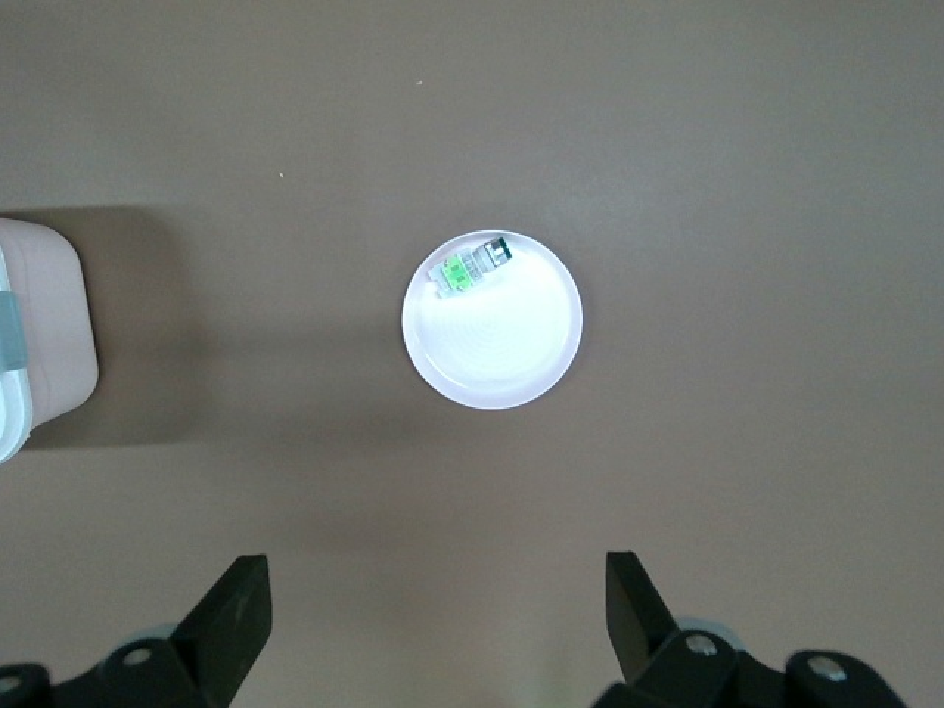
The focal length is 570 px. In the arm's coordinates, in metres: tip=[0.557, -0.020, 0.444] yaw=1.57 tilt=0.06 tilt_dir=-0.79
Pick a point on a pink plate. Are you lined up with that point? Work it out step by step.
Pink plate: at (502, 354)
Spot straight below the gripper: (478, 346)
Error right in the image ~ 0.025 m
Error up in the image ~ -0.009 m
Image right, in the arm's axes = (cos(yaw), sin(yaw)) = (cos(1.57), sin(1.57)) = (0.001, 1.000)
Image up, in the arm's axes = (-sin(yaw), cos(yaw)) = (-1.000, 0.001)
Move = error right * image right + error up * image up = 0.025 * (0.001, 1.000) + (-0.009) * (-1.000, 0.001) = (0.009, 0.025) m
New position = tip + move = (0.557, -0.020) + (0.009, 0.025) = (0.566, 0.005) m
Distance to move = sqrt(0.009**2 + 0.025**2) = 0.027 m
Lined up (within 0.02 m)? 0.027 >= 0.02, so no
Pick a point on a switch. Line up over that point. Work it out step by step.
Switch: at (472, 266)
Spot straight below the gripper: (478, 346)
Error right in the image ~ -0.005 m
Error up in the image ~ 0.084 m
Image right, in the arm's axes = (cos(yaw), sin(yaw)) = (cos(1.57), sin(1.57)) = (0.001, 1.000)
Image up, in the arm's axes = (-sin(yaw), cos(yaw)) = (-1.000, 0.001)
Move = error right * image right + error up * image up = -0.005 * (0.001, 1.000) + 0.084 * (-1.000, 0.001) = (-0.084, -0.005) m
New position = tip + move = (0.557, -0.020) + (-0.084, -0.005) = (0.473, -0.025) m
Distance to move = sqrt((-0.084)**2 + (-0.005)**2) = 0.084 m
Lined up already (within 0.02 m)? 0.084 >= 0.02, so no
